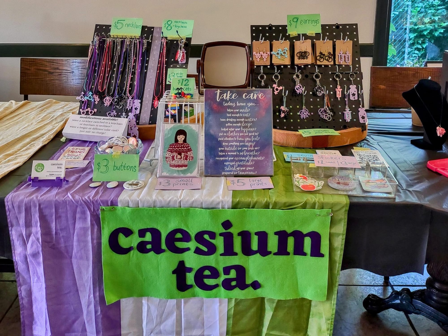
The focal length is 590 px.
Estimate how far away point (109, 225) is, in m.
1.578
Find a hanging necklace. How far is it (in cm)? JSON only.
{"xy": [160, 73], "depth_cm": 197.3}
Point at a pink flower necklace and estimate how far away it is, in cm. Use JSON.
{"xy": [439, 127], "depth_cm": 187.2}
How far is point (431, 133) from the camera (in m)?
1.888
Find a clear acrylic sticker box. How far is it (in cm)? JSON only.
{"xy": [350, 177], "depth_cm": 166.0}
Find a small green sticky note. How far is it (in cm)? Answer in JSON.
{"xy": [115, 167], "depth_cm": 162.4}
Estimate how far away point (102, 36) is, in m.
2.002
